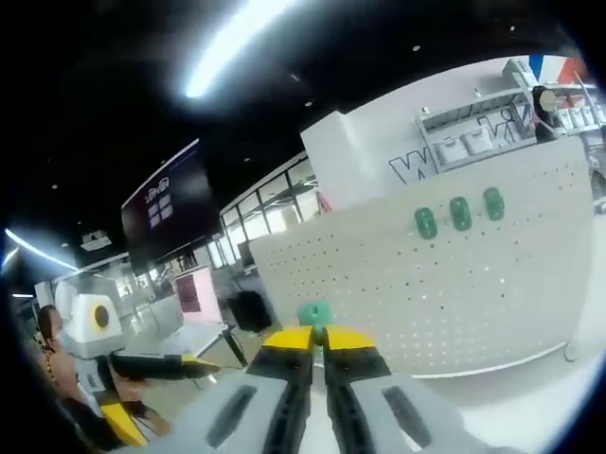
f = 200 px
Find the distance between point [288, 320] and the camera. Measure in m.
0.464
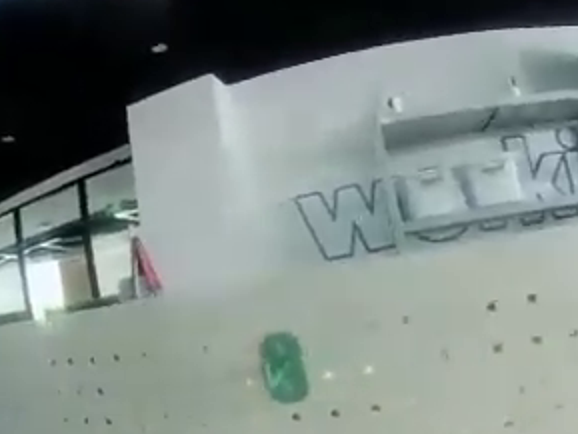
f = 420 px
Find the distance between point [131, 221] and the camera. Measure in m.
3.749
